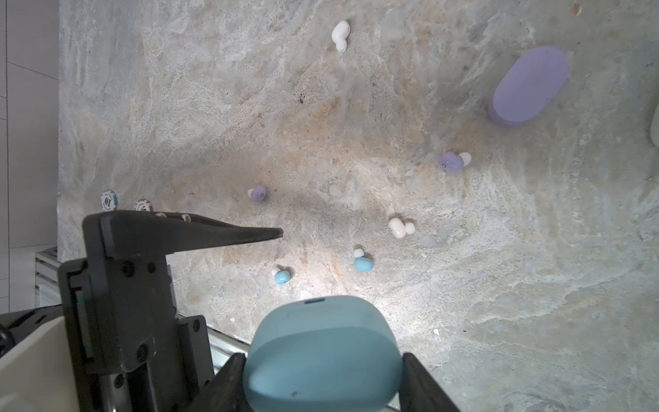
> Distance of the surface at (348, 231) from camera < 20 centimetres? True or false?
false
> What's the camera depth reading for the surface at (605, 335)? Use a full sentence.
The surface at (605, 335) is at a depth of 22.5 centimetres.
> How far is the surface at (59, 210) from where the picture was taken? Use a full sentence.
The surface at (59, 210) lies at roughly 47.8 centimetres from the camera.
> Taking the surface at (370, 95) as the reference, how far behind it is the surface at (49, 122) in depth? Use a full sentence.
Depth-wise, the surface at (49, 122) exceeds the surface at (370, 95) by 21.6 centimetres.
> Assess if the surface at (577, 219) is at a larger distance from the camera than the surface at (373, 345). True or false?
true
